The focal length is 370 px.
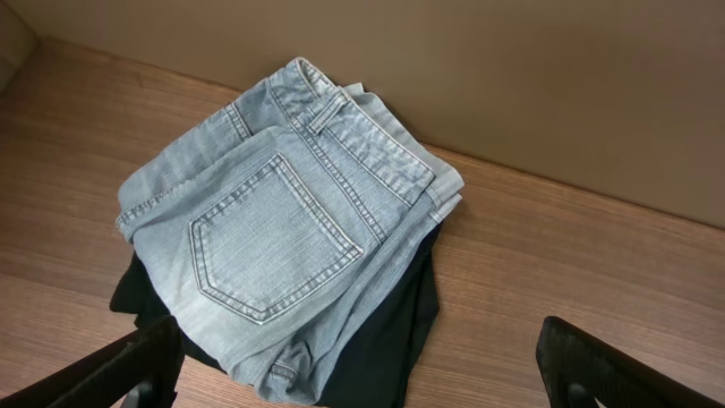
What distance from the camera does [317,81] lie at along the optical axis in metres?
0.364

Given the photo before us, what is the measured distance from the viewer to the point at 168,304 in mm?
326

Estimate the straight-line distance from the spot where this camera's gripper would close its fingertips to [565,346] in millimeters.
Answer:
49

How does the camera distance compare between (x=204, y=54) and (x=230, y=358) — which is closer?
(x=230, y=358)

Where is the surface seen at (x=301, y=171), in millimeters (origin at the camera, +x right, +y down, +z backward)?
(-60, -32, -359)

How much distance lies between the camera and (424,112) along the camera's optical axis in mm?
385

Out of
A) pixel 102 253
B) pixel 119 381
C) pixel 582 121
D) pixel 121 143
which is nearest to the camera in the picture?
pixel 119 381

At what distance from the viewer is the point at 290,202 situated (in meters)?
0.351

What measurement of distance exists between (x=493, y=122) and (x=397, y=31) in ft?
0.464

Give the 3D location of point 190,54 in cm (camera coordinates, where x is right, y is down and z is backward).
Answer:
(-19.1, -16.6, -40.5)

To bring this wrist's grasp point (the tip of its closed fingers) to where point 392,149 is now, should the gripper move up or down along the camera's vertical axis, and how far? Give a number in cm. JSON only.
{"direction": "up", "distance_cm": 8.6}

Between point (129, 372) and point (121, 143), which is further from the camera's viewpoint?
point (121, 143)

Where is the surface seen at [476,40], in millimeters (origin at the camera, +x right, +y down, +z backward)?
(85, -123, -274)

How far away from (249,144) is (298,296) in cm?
15.4

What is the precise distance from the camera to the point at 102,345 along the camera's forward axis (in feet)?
1.171

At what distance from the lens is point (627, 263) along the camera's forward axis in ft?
1.360

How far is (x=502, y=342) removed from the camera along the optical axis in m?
0.379

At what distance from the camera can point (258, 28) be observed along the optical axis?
0.331m

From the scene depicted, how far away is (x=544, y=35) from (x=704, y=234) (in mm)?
366

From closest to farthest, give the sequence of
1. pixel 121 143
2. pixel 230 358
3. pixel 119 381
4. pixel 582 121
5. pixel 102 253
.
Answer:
1. pixel 119 381
2. pixel 230 358
3. pixel 582 121
4. pixel 102 253
5. pixel 121 143

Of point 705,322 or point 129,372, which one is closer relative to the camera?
point 129,372

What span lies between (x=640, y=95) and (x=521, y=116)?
0.298 feet

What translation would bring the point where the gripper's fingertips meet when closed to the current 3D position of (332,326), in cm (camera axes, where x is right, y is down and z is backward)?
(-2.7, 7.7, -23.9)

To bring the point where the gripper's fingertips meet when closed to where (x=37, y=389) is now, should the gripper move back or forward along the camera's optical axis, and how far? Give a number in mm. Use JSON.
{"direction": "back", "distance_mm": 36}

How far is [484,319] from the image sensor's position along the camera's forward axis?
38.6 centimetres

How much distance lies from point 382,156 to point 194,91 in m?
0.269

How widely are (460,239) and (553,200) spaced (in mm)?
127
